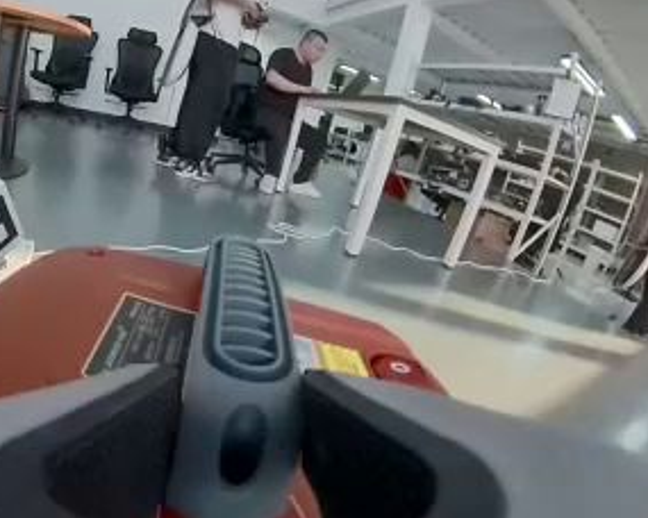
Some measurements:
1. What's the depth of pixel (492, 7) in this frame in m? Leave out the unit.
3.26
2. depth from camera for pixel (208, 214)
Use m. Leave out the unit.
1.51
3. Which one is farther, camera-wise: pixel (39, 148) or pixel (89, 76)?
pixel (89, 76)
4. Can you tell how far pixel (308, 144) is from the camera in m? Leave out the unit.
2.44
